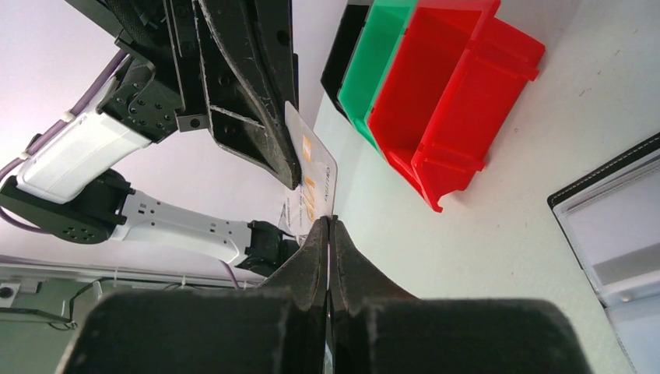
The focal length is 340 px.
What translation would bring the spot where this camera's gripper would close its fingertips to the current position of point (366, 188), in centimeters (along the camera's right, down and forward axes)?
(5.5, -1.4, 38.4)

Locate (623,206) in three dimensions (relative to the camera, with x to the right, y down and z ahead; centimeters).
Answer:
(17.9, 1.2, 20.4)

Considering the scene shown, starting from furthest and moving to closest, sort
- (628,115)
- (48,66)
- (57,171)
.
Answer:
(48,66) → (57,171) → (628,115)

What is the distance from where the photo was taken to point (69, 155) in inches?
13.27

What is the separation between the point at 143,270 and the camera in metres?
0.83

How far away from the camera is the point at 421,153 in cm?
29.0

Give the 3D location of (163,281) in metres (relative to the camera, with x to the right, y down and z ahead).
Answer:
(-0.430, 0.241, 0.849)

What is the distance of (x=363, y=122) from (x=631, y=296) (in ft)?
1.20

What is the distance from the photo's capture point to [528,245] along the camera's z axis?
0.27 metres

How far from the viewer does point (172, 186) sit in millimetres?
826

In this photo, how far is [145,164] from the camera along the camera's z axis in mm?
788

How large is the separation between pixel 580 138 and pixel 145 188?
33.40 inches

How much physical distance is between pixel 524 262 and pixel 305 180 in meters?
0.21

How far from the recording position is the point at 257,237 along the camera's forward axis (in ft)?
1.89

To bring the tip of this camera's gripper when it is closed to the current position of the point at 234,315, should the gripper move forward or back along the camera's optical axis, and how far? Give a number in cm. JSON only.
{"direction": "back", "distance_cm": 11.8}

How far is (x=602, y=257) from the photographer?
209 mm

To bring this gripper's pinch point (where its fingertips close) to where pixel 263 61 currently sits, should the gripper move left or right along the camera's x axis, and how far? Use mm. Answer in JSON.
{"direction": "left", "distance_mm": 34}

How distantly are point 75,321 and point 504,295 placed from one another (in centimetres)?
86.9

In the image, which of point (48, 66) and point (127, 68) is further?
point (48, 66)

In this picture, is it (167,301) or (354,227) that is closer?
(167,301)

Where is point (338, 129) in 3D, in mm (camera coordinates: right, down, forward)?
(13, -116, 682)

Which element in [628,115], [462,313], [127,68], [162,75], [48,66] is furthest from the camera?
[48,66]

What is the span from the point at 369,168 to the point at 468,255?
0.25 metres

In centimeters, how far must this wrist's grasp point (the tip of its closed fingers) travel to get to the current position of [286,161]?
3.8

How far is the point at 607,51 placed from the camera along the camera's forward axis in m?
0.24

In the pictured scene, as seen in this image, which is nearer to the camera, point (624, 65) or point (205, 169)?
point (624, 65)

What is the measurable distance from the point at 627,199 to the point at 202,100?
27.0 cm
